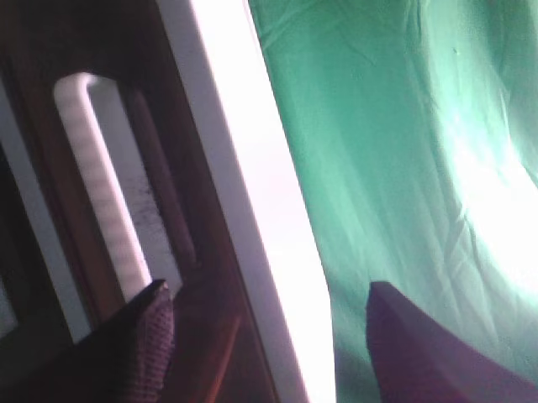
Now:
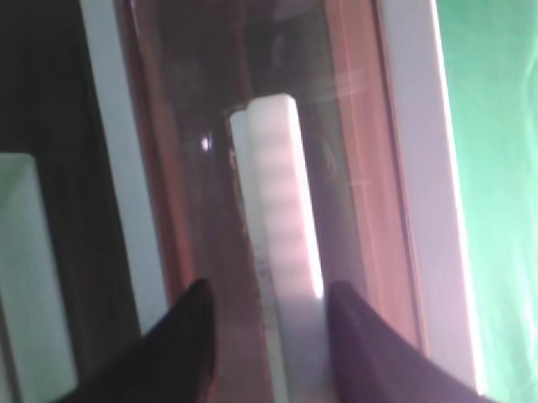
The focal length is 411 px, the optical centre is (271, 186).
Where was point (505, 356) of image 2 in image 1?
[418, 276]
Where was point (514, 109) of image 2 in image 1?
[399, 64]
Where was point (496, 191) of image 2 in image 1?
[393, 136]
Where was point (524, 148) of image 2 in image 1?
[412, 97]
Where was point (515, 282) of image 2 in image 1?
[419, 213]
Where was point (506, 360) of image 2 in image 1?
[419, 280]
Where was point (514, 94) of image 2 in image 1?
[398, 51]
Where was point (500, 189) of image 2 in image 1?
[396, 134]
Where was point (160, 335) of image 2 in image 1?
on the gripper
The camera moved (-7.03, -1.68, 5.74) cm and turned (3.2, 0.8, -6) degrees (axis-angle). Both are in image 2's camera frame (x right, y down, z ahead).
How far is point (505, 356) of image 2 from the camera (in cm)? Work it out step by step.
Same point in image 1: (418, 276)
Lens distortion: small
Corrected for the turn = (418, 276) rotated by (-3.2, -0.8, 6) degrees = (402, 315)
Parallax in x = 402 - 505 = -103 px
Pixels from centre = 402 - 271 = 131 px
Depth = (focal length * move right - pixels from centre * move ahead) / parallax = (411 * (-7.03) - 131 * 5.74) / (-103) = (-2889.33 - 751.94) / (-103) = -3641.27 / (-103) = 35.4 cm
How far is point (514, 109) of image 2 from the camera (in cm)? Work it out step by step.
Same point in image 1: (399, 64)
Lens distortion: small
Corrected for the turn = (399, 64) rotated by (-3.2, -0.8, 6) degrees = (402, 102)
Parallax in x = 402 - 514 = -112 px
Pixels from centre = 402 - 271 = 131 px
Depth = (focal length * move right - pixels from centre * move ahead) / parallax = (411 * (-7.03) - 131 * 5.74) / (-112) = (-2889.33 - 751.94) / (-112) = -3641.27 / (-112) = 32.5 cm
